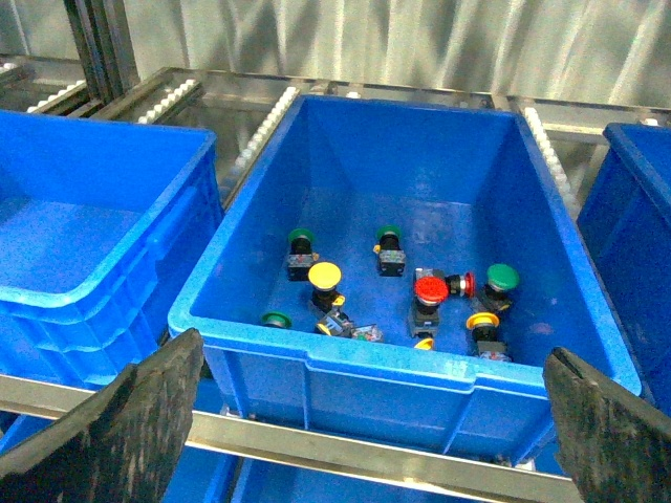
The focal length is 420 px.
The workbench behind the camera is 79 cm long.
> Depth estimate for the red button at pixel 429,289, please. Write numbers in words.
Fifty-two centimetres.
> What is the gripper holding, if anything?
Nothing
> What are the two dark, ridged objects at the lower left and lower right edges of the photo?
Gripper fingers
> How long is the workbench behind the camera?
The workbench is 79 cm long.
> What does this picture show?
A blue plastic bin holding several push-button switches with green, red and yellow caps sits on metal rails between other blue bins, with two gripper fingers in the foreground.
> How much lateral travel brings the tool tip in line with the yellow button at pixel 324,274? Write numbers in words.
Left by two centimetres.
